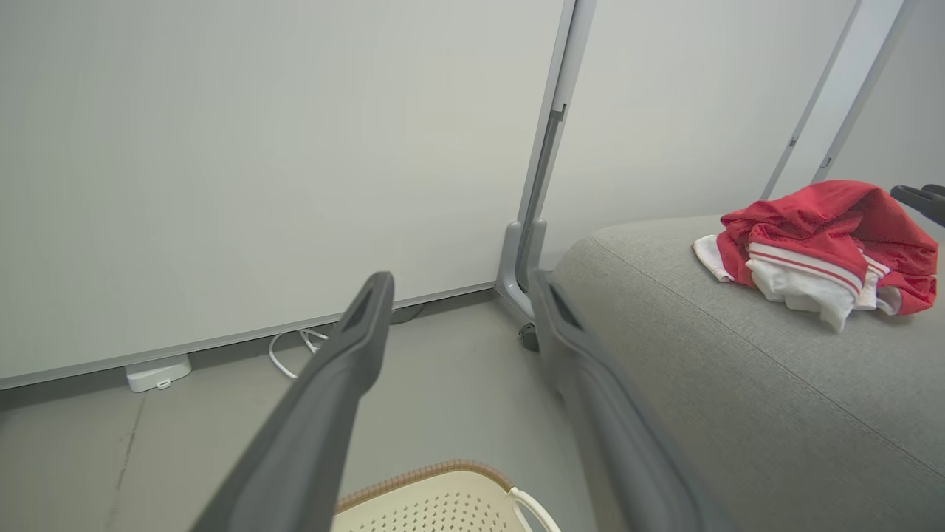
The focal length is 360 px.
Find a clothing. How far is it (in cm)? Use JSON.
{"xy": [819, 244], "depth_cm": 38.3}
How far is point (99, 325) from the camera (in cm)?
52.4
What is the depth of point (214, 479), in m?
0.495
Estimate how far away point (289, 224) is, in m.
0.594
